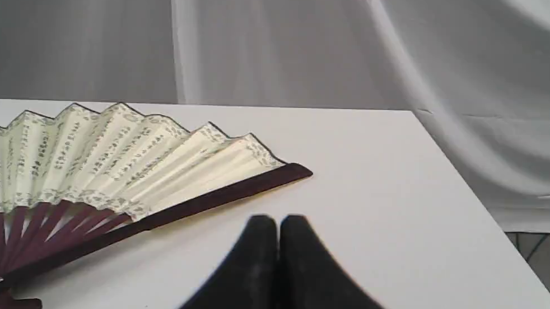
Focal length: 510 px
| the point at (517, 171) distance from viewpoint | 1.64 metres. |
| the point at (189, 55) behind the point at (270, 288) (depth) | 1.26 metres. |
| the point at (483, 227) depth estimate | 0.48 metres. |
